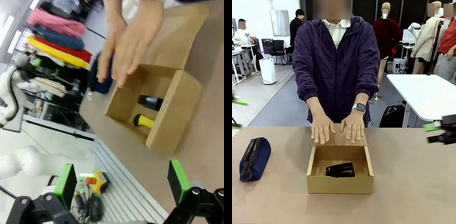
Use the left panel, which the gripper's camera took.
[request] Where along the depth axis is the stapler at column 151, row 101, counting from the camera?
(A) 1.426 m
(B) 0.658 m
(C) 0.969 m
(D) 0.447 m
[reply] (D)
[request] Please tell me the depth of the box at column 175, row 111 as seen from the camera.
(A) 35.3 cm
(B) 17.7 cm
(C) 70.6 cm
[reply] (A)
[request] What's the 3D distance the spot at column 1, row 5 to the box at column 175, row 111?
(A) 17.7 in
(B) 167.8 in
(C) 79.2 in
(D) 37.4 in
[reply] (B)
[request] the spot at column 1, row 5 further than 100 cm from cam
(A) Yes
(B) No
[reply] (A)
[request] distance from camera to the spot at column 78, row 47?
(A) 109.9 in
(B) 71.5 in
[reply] (B)
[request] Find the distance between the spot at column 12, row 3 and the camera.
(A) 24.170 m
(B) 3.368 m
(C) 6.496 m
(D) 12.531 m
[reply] (B)
